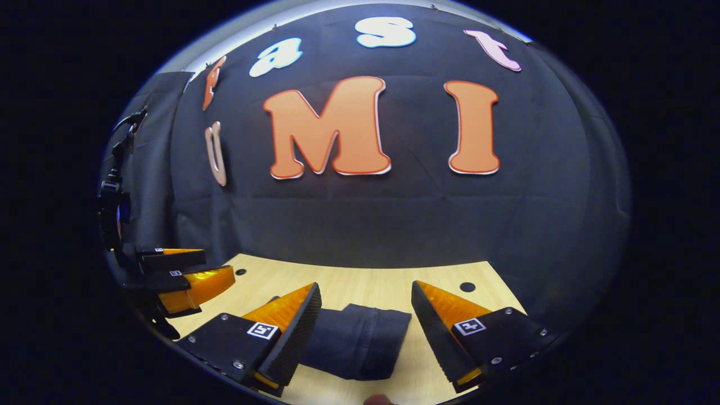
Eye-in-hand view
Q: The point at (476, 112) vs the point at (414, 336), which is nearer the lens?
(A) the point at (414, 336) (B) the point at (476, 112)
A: A
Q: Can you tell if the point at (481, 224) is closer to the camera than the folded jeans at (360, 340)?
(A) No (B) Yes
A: A
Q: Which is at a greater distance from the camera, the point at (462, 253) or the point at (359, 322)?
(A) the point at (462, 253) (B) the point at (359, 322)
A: A
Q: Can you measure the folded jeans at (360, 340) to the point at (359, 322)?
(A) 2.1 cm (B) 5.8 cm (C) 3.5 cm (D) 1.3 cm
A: B
